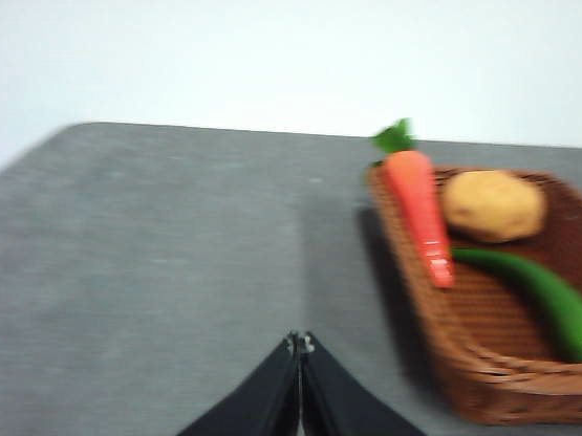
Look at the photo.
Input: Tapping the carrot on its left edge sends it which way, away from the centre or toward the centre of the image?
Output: away from the centre
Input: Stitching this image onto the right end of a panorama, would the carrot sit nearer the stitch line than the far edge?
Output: no
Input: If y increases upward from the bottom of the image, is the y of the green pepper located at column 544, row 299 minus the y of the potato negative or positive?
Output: negative
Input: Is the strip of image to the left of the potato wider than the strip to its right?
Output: yes
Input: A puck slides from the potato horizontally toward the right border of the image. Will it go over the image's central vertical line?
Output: no
